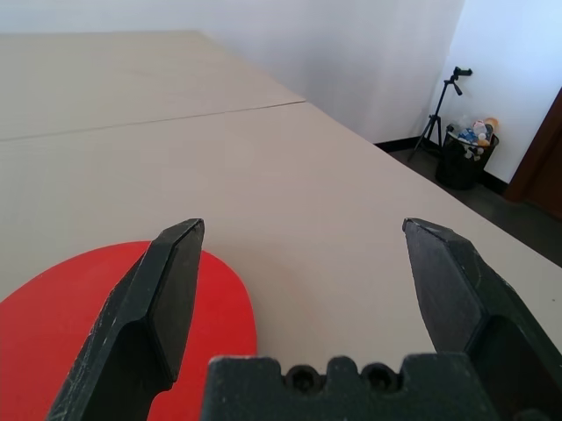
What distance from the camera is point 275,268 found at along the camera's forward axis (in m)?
0.26

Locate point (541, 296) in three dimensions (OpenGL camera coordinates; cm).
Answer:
(19.9, -6.4, -25.6)

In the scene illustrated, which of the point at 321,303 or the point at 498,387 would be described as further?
the point at 321,303

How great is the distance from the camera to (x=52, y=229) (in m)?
0.27

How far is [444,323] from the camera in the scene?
0.09m

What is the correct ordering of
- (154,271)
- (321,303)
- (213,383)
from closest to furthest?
1. (213,383)
2. (154,271)
3. (321,303)

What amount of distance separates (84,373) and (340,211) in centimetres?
27.9

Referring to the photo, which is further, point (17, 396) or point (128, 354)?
point (17, 396)

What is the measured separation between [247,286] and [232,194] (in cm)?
11.8

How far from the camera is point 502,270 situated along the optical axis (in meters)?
0.28

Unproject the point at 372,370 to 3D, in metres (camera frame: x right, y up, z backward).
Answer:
(0.017, -0.029, -0.062)

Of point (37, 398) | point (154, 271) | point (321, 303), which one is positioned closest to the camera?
point (154, 271)

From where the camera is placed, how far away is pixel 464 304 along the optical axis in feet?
0.27

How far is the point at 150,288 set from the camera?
8.3 cm

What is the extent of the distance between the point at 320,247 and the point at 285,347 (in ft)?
0.32

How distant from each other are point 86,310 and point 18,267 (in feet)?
0.24

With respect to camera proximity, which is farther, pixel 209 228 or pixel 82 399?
pixel 209 228

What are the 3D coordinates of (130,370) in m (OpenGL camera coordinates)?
(-0.032, -0.035, -0.075)

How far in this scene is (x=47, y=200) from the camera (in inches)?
12.00

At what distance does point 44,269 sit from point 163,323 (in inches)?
8.14

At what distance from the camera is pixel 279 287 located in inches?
9.62

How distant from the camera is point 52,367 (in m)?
0.18

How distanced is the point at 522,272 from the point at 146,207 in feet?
1.05
